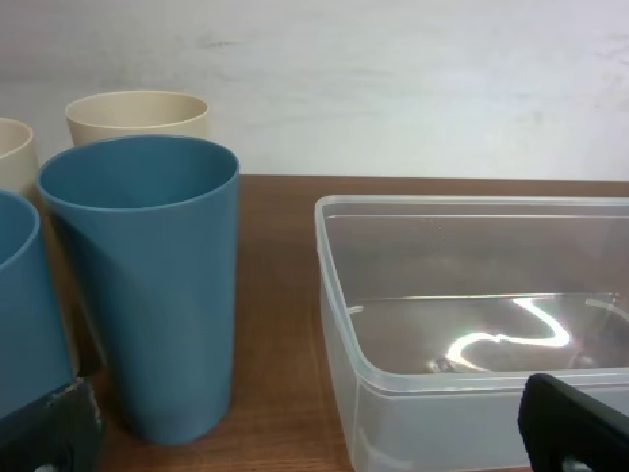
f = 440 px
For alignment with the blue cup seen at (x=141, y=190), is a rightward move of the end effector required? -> No
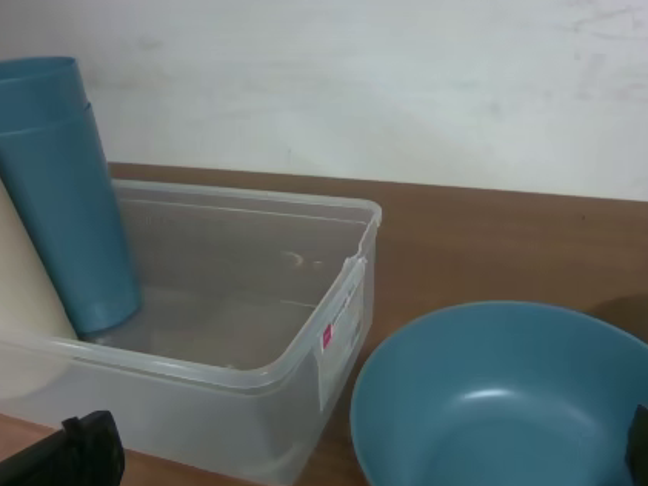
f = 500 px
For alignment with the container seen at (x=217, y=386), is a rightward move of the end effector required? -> No
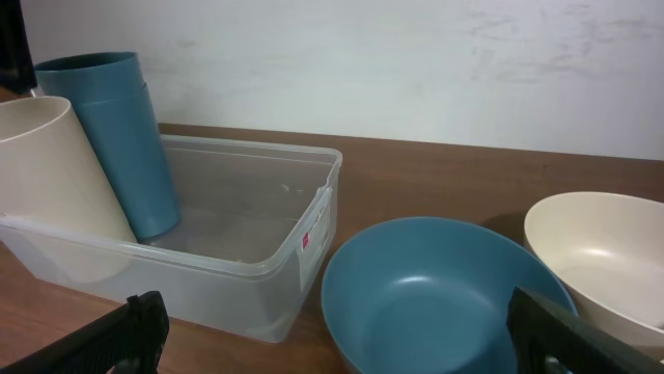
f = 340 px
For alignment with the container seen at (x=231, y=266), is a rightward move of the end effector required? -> No
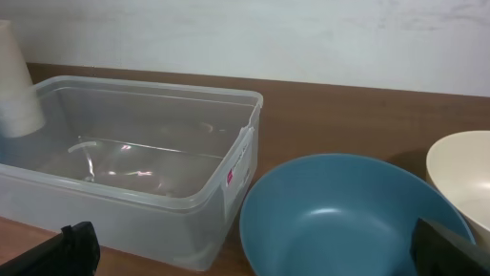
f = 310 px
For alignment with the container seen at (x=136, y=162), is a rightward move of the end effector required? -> No
